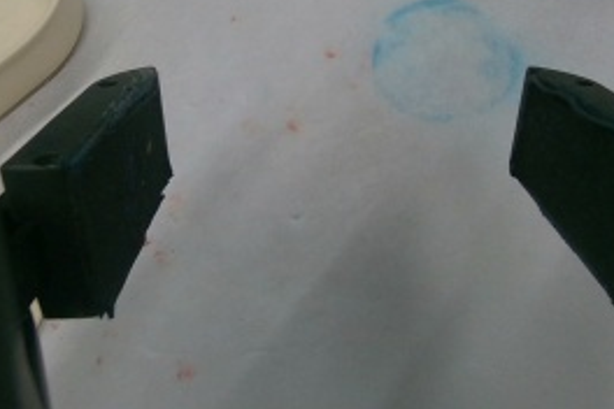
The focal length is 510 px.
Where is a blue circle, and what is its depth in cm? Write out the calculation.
Position in the image: (447, 56)
Edge pixels: (373, 73), (509, 42)
Span in pixels = sqrt((509 - 373)^2 + (73 - 42)^2) = 139 px
Actual span: about 4.4 cm
Depth = focal length * actual span / span in pixels = 510 * 4.4 / 139 = 16.1 cm
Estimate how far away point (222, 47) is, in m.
0.18
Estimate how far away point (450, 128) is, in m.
0.15
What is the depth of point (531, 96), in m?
0.10
